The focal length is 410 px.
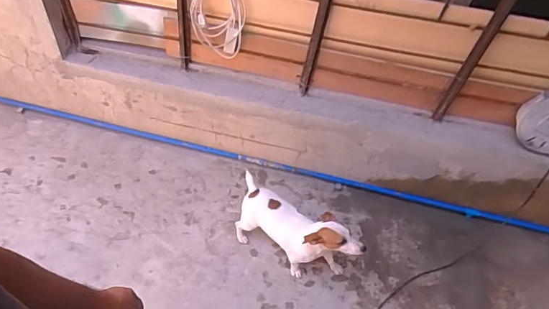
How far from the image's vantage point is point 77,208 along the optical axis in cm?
169.1

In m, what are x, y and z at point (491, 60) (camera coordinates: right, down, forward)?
(0.704, -0.305, 1.489)

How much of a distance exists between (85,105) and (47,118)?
26.2 centimetres

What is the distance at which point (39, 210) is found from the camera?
1649 millimetres

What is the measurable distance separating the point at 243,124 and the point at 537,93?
1054 mm

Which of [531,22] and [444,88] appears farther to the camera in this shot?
[444,88]

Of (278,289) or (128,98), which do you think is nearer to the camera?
(278,289)

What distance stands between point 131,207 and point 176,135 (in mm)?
420

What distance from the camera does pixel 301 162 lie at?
1.91 m

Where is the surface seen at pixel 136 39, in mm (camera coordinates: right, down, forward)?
(-600, -496, 1732)

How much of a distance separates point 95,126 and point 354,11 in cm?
132.1

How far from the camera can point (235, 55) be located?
168.6cm

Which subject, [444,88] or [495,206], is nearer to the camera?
[444,88]

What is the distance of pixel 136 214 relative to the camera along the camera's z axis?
1.73 meters

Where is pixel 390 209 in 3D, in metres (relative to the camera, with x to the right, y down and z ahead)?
(0.503, 0.248, 1.895)

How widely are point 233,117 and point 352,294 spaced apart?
877 mm

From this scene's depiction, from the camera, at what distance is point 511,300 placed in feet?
5.49

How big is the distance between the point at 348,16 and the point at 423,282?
3.454ft

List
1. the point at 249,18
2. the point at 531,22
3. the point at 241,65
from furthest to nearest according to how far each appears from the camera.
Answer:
the point at 241,65
the point at 249,18
the point at 531,22

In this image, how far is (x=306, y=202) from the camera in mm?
1861

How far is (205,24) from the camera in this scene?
1574 millimetres

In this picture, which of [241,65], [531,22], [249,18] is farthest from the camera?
[241,65]

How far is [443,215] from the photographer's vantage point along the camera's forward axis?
6.197 ft
